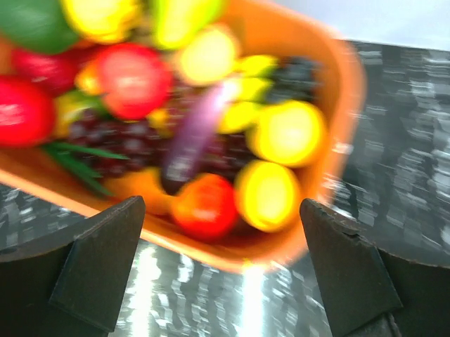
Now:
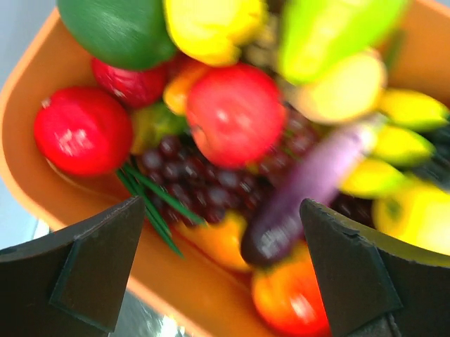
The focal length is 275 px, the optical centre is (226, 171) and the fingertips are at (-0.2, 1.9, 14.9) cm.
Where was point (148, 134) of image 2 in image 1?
[69, 113]
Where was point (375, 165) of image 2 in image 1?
[241, 105]
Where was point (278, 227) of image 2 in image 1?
[181, 156]
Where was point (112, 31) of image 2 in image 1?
[25, 19]
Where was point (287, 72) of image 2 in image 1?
[161, 42]
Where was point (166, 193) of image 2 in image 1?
[93, 153]
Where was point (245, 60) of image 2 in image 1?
[133, 41]
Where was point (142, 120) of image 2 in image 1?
[62, 104]
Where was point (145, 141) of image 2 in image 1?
[67, 119]
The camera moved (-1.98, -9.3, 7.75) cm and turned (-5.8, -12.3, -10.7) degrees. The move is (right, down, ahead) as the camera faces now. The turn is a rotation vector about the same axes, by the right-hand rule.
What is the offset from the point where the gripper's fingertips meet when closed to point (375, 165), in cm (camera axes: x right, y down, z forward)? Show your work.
Match in image 1: (241, 105)
Lens distortion: small
With the camera's turn undone = (241, 105) rotated by (5.8, 12.3, 10.7) degrees = (319, 81)
Shift in y = 81 - 165 = -84 px
Pixels from centre = 81 - 171 = -90 px
Depth = (focal length × move down - pixels from centre × move ahead) / shift = (275 × (-9.3) - (-90) × 7.75) / (-84) = (-2557.5 - (-697.5)) / (-84) = -1860 / (-84) = 22.1 cm
Right of the camera = (x - centre x) × depth / focal length = (375 - 226) × 22.1 / 275 = 12.0 cm
Down from the camera = (y - centre y) × depth / focal length = (165 - 171) × 22.1 / 275 = -0.5 cm
From the fingertips = (right, down, depth) - fingertips = (12.0, -0.5, 22.1) - (-0.2, 1.9, 14.9) = (12.2, -2.4, 7.2) cm
Between the fingers? no
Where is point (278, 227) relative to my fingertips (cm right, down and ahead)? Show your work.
Match in image 1: (181, 156)
Lens distortion: small
With the camera's turn undone = (181, 156) rotated by (5.8, 12.3, 10.7) degrees = (246, 126)
Shift in y = 126 - 227 = -101 px
Pixels from centre = 126 - 171 = -45 px
Depth = (focal length × move down - pixels from centre × move ahead) / shift = (275 × (-9.3) - (-45) × 7.75) / (-101) = (-2557.5 - (-348.75)) / (-101) = -2208.75 / (-101) = 21.9 cm
Right of the camera = (x - centre x) × depth / focal length = (278 - 226) × 21.9 / 275 = 4.1 cm
Down from the camera = (y - centre y) × depth / focal length = (227 - 171) × 21.9 / 275 = 4.5 cm
From the fingertips = (right, down, depth) - fingertips = (4.1, 4.5, 21.9) - (-0.2, 1.9, 14.9) = (4.3, 2.6, 7.0) cm
Between the fingers? no
